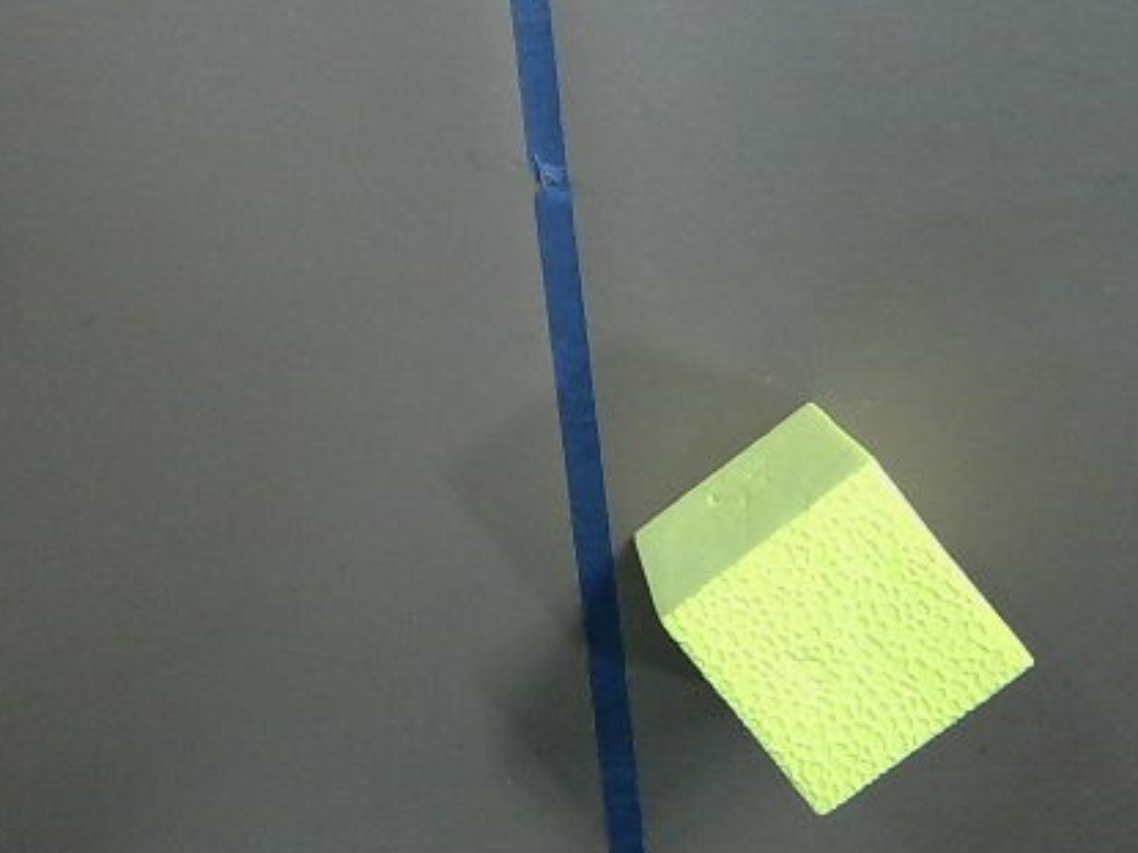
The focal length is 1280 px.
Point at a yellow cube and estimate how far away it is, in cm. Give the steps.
Pixel: (834, 607)
Edge pixels: (712, 472), (927, 743)
Size in pixels = √((927 - 712)² + (743 - 472)²) = 346 px
Real size ≈ 8.2 cm
Depth = focal length × real size / size in pixels = 1280 × 8.2 / 346 = 30.3 cm
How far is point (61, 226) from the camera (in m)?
0.34
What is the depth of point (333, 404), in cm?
34.0
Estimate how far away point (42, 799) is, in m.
0.35
